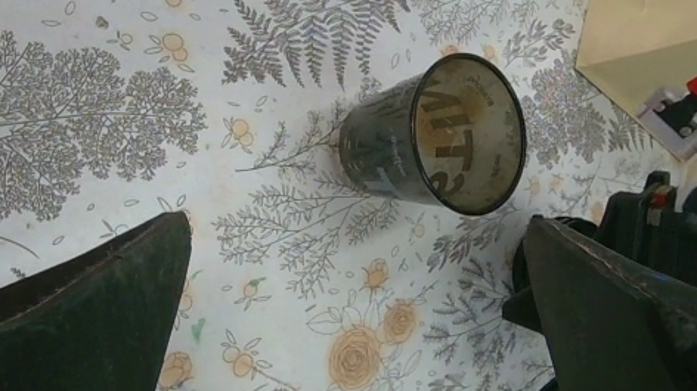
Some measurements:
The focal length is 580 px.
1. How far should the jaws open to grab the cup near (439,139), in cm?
10.4cm
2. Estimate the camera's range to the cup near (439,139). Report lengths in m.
0.386m
